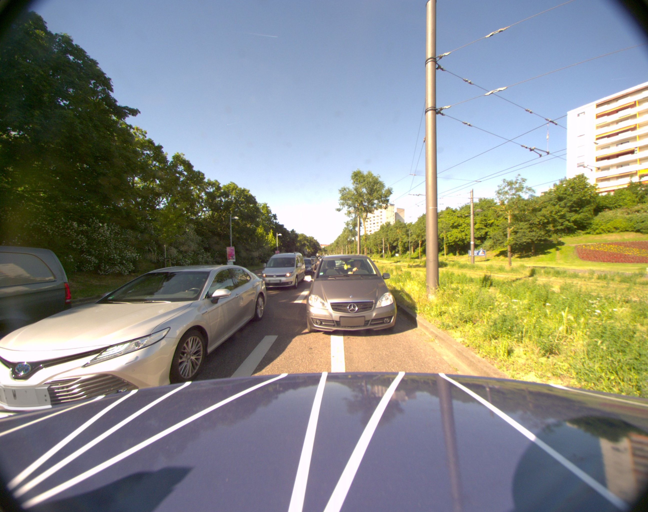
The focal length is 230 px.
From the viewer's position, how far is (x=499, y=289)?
9.00 m

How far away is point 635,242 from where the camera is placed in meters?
29.5

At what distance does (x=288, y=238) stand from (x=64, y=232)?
151 ft

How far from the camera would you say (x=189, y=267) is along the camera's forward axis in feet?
68.0

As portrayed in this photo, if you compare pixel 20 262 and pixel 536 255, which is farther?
pixel 536 255

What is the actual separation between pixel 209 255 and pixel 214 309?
2488cm

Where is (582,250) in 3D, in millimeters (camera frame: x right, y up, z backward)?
(35439, 1141, -31291)

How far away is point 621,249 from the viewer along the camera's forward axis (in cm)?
2864

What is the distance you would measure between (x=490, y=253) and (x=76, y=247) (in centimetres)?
5435

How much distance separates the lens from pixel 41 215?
13.4m

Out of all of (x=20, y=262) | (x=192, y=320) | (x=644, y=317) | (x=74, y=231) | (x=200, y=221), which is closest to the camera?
(x=192, y=320)

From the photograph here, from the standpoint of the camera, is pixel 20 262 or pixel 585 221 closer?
pixel 20 262

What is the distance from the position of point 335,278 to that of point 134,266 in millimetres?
17260

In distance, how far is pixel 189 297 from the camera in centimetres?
462

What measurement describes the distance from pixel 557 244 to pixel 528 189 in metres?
27.1

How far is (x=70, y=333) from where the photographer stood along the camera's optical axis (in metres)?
2.60

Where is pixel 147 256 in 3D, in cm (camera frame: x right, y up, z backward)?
(-1452, 19, -1854)

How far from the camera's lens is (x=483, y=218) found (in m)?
46.3

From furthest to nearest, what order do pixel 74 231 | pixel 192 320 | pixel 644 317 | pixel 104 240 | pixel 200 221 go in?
pixel 200 221
pixel 104 240
pixel 74 231
pixel 644 317
pixel 192 320

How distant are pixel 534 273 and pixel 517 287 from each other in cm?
850

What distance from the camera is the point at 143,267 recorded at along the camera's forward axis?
1675 cm

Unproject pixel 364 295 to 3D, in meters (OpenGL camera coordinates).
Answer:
(0.76, -0.71, -4.41)

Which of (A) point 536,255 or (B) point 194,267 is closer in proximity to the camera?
(B) point 194,267
